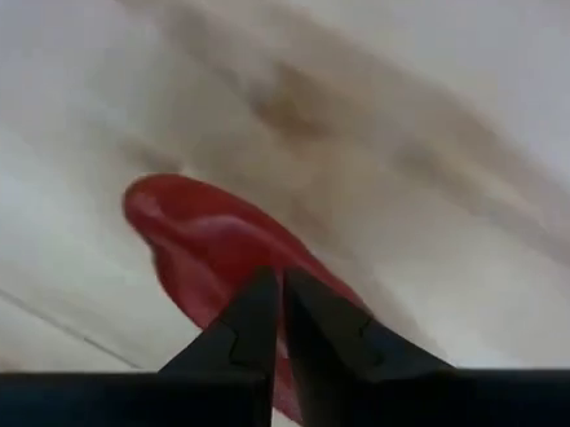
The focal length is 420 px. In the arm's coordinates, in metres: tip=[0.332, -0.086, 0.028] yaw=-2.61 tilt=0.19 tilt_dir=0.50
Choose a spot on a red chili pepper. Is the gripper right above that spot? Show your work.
Red chili pepper: at (211, 236)
Going straight down, the gripper lands at: (296, 243)
Error right in the image ~ -0.026 m
Error up in the image ~ 0.004 m
Image right, in the arm's axes = (cos(yaw), sin(yaw)) = (cos(-2.61), sin(-2.61)) = (-0.862, -0.507)
Image up, in the arm's axes = (-sin(yaw), cos(yaw)) = (0.507, -0.862)
Move = error right * image right + error up * image up = -0.026 * (-0.862, -0.507) + 0.004 * (0.507, -0.862) = (0.024, 0.010) m
Goal = tip + move = (0.332, -0.086) + (0.024, 0.010) = (0.356, -0.076) m
Distance to move = sqrt(0.024**2 + 0.010**2) = 0.026 m
Lined up (within 0.02 m)? 0.026 >= 0.02, so no
